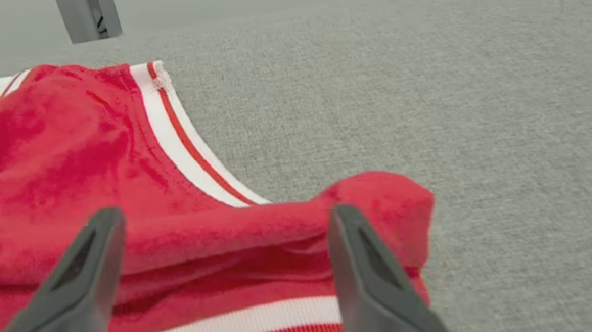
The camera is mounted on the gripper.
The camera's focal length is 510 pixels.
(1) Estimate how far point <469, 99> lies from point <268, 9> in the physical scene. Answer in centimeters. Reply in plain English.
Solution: Straight line: 40.9 cm.
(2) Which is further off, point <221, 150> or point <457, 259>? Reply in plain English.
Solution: That would be point <221, 150>.
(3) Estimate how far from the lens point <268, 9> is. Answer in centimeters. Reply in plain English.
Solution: Around 60.3 cm.
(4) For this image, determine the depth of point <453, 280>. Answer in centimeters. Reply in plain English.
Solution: 16.8 cm or so.
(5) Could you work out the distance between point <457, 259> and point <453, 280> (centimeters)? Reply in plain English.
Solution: It's about 0.8 cm.
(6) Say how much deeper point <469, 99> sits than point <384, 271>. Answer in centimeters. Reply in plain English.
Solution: Roughly 15.1 cm.
